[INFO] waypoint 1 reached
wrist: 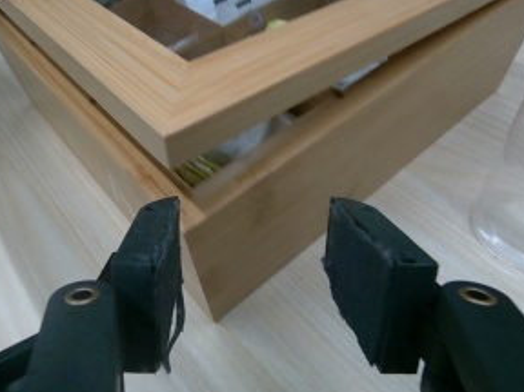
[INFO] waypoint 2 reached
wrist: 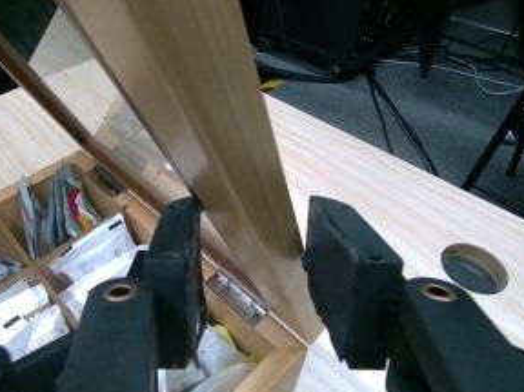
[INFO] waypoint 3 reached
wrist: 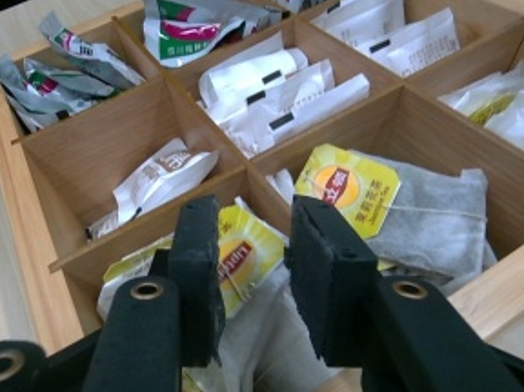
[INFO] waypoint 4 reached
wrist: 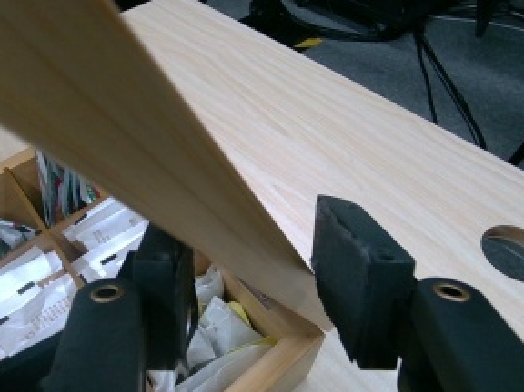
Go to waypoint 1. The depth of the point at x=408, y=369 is 8.1 centimetres.
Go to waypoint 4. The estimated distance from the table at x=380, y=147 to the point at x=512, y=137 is 115.1 centimetres.
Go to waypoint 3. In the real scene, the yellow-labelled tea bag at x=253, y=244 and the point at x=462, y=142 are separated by 8.6 centimetres, point to point.
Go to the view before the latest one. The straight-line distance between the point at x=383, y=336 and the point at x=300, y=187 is 8.1 centimetres.
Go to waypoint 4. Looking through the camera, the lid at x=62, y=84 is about 3.8 centimetres away.
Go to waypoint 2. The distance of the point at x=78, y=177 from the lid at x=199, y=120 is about 26.7 centimetres.
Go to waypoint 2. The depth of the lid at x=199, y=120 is 6.3 centimetres.
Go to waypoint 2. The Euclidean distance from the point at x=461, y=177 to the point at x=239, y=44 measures 146.2 centimetres.
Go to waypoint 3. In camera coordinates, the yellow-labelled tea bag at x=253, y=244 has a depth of 10.8 centimetres.
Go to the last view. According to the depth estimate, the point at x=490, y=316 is 6.4 centimetres from the camera.
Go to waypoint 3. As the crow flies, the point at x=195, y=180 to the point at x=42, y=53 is 12.3 centimetres.
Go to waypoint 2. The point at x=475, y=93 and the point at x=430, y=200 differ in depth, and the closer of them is the point at x=430, y=200.
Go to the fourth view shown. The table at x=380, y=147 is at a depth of 38.4 centimetres.
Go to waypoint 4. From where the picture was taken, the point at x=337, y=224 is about 8.9 centimetres away.
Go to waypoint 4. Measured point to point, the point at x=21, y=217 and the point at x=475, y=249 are 34.3 centimetres apart.
